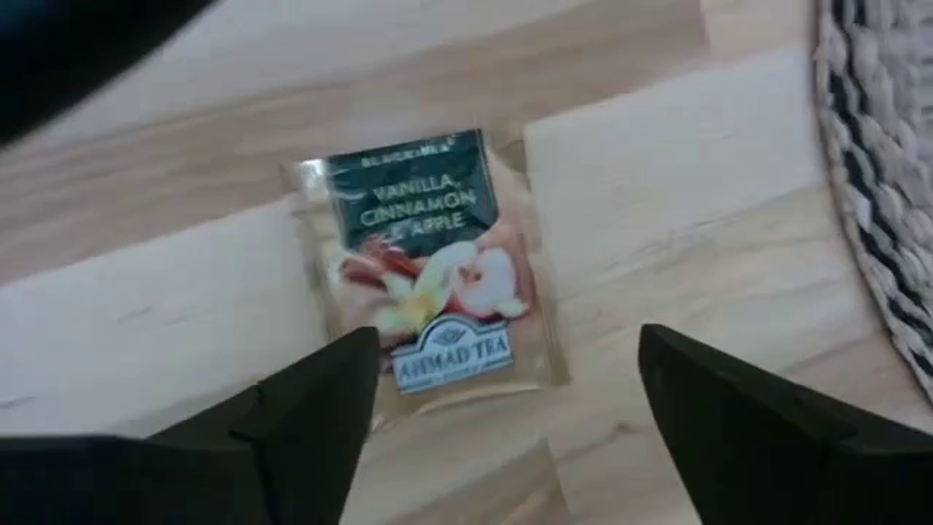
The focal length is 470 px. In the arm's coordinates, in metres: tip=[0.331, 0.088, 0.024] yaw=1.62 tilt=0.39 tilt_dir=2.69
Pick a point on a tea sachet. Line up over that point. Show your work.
Tea sachet: pixel (423, 277)
Going straight down, the gripper lands at: (485, 330)
Offset right in the image ≈ -0.018 m
Offset up in the image ≈ 0.016 m
Image right, in the arm's axes = (cos(yaw), sin(yaw)) = (cos(1.62), sin(1.62)) = (-0.049, 0.999)
Image up, in the arm's axes = (-sin(yaw), cos(yaw)) = (-0.999, -0.049)
Move = offset right · image right + offset up · image up = -0.018 · (-0.049, 0.999) + 0.016 · (-0.999, -0.049) = (-0.015, -0.019) m
Target = tip + move = (0.331, 0.088) + (-0.015, -0.019) = (0.316, 0.069) m
Length of the move = √((-0.015)² + (-0.019)²) = 0.024 m
Lined up before the move (within 0.02 m)? 0.024 ≥ 0.02, so no
